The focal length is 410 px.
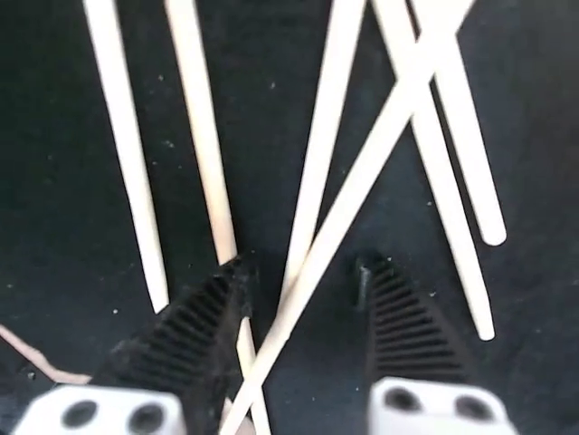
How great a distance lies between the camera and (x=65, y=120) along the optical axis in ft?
0.340

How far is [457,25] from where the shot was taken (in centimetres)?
8.7

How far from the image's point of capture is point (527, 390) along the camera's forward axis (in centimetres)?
14.3

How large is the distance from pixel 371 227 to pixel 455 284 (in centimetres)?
3.3

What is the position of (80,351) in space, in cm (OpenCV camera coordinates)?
(-7.2, 4.9, 14.6)

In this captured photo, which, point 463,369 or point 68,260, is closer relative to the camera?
point 463,369

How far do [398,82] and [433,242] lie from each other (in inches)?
1.85

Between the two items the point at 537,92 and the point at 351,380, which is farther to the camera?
the point at 351,380

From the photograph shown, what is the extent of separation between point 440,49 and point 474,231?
0.050 m

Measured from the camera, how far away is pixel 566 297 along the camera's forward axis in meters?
0.121

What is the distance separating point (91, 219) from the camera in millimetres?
118

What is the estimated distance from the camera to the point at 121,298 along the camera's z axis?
13.3cm

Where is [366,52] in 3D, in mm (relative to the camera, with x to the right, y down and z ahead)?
(19, -36, 93)

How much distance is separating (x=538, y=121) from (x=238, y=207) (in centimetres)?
7.6

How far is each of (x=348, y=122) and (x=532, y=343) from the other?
0.095m

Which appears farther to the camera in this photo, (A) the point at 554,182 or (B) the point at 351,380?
(B) the point at 351,380

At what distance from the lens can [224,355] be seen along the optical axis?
0.102m

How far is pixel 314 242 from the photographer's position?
0.394 feet

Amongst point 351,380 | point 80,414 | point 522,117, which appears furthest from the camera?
point 351,380

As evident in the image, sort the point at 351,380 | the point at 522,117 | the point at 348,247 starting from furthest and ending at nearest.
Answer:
the point at 351,380 > the point at 348,247 > the point at 522,117

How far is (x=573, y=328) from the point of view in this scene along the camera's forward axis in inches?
5.00

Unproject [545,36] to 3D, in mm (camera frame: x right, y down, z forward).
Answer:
(55, -37, 86)

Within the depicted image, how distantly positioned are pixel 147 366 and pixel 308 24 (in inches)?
3.18
